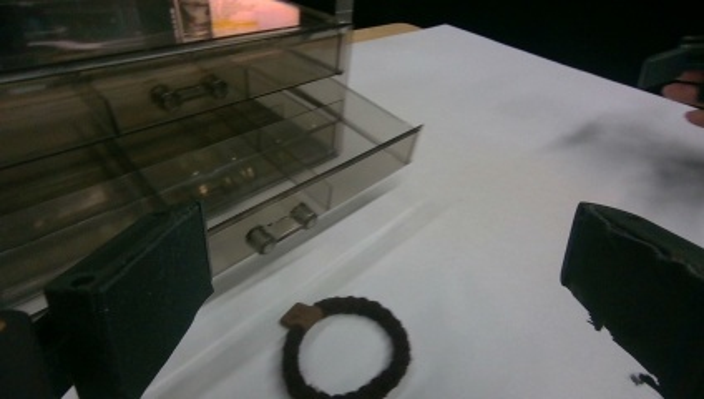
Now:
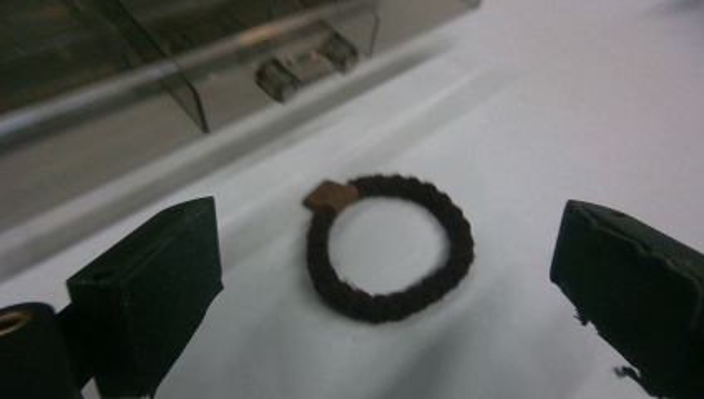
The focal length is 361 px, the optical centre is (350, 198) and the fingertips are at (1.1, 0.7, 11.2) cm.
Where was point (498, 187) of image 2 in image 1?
[431, 299]
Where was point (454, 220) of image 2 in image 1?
[394, 330]
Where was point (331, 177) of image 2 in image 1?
[301, 300]
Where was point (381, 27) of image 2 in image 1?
[334, 192]
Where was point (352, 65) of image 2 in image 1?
[314, 221]
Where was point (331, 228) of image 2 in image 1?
[301, 342]
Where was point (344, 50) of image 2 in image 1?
[307, 214]
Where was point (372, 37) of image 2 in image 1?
[328, 199]
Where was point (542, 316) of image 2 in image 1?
out of view
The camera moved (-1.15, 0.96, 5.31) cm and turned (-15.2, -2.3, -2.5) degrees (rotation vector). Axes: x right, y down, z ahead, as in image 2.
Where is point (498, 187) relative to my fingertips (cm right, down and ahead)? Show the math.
Same point in image 1: (431, 299)
Lens distortion: small
Corrected for the turn = (431, 299) rotated by (15.2, 2.3, 2.5) degrees = (441, 205)
Parallax in x = 441 - 498 = -57 px
Pixels from centre = 441 - 350 = 91 px
Depth = (focal length * move right - pixels from centre * move ahead) / parallax = (361 * (-1.15) - 91 * 5.31) / (-57) = (-415.15 - 483.21) / (-57) = -898.36 / (-57) = 15.8 cm
Right of the camera = (x - centre x) * depth / focal length = (498 - 350) * 15.8 / 361 = 6.5 cm
Down from the camera = (y - centre y) * depth / focal length = (187 - 198) * 15.8 / 361 = -0.5 cm
From the fingertips = (right, down, depth) - fingertips = (6.5, -0.5, 15.8) - (1.1, 0.7, 11.2) = (5.4, -1.2, 4.6) cm
Between the fingers? no
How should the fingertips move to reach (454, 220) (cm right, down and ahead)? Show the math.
Same point in image 1: (394, 330)
Lens distortion: small
Corrected for the turn = (394, 330) rotated by (15.2, 2.3, 2.5) degrees = (402, 231)
Parallax in x = 402 - 454 = -52 px
Pixels from centre = 402 - 350 = 52 px
Depth = (focal length * move right - pixels from centre * move ahead) / parallax = (361 * (-1.15) - 52 * 5.31) / (-52) = (-415.15 - 276.12) / (-52) = -691.27 / (-52) = 13.3 cm
Right of the camera = (x - centre x) * depth / focal length = (454 - 350) * 13.3 / 361 = 3.8 cm
Down from the camera = (y - centre y) * depth / focal length = (220 - 198) * 13.3 / 361 = 0.8 cm
From the fingertips = (right, down, depth) - fingertips = (3.8, 0.8, 13.3) - (1.1, 0.7, 11.2) = (2.7, 0.1, 2.1) cm
Between the fingers? no
